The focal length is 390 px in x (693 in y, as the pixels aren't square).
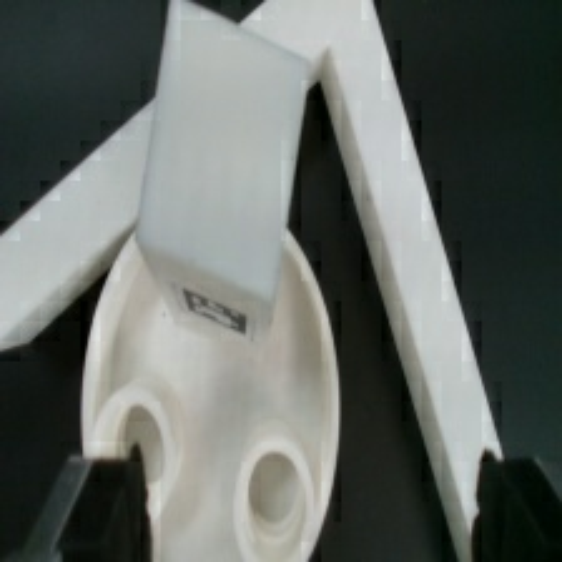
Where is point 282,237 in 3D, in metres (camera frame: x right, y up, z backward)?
(-0.001, 0.005, -0.096)

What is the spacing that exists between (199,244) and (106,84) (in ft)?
0.38

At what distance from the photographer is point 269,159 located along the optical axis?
0.314ft

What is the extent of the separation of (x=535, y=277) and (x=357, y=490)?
104mm

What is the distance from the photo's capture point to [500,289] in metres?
0.19

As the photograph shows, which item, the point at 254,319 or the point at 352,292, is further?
the point at 352,292

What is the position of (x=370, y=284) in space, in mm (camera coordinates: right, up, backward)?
(41, -2, -190)

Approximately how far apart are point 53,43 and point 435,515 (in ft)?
0.71

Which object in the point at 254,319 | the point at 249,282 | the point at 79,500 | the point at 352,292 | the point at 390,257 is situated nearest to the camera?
the point at 79,500

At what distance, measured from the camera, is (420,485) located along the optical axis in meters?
0.19

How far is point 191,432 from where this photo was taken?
0.18m

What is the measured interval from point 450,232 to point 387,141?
2.10 inches

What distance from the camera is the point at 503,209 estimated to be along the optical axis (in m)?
0.19

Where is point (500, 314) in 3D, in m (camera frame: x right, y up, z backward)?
(0.104, -0.010, -0.192)

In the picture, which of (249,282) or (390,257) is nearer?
(249,282)

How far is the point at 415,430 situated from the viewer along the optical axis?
0.19 m

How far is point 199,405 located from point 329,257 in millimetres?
72

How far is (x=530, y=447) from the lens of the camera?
0.19m

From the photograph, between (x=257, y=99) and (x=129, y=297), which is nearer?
(x=257, y=99)

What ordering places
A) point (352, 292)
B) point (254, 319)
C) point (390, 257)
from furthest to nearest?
point (352, 292)
point (390, 257)
point (254, 319)

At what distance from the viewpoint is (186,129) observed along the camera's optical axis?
95 millimetres

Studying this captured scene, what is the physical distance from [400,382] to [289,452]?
0.206 feet

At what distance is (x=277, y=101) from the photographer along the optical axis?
96 millimetres
